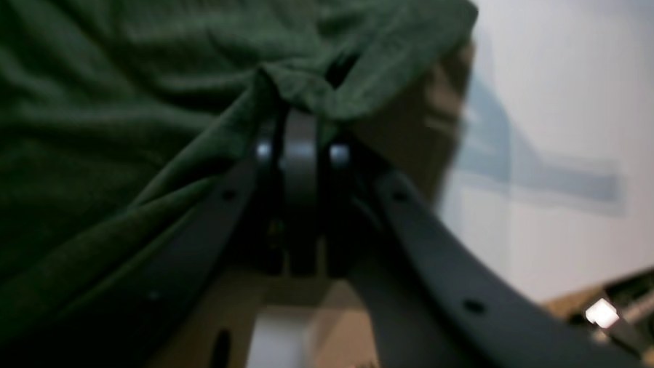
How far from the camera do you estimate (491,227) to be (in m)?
0.139

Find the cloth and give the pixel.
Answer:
(67, 76)

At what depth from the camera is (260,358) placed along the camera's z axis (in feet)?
0.559

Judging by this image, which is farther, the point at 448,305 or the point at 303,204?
the point at 303,204

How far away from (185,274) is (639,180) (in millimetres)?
133

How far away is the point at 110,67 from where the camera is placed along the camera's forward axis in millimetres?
173

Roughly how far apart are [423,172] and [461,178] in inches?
0.52

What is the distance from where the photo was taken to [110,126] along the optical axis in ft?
0.555

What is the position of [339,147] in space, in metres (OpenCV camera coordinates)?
(0.003, -0.009, 0.095)

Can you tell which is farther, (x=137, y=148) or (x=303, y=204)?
(x=137, y=148)

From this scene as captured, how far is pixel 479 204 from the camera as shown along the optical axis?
0.460 ft

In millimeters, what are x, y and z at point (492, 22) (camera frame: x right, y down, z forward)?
(57, -56, 136)

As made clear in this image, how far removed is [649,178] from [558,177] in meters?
0.024

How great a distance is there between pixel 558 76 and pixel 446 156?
43mm

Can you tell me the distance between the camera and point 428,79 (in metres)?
0.144

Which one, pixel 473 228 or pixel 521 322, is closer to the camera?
pixel 521 322

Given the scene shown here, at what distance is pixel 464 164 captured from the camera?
5.54 inches

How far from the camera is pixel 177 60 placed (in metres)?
0.161
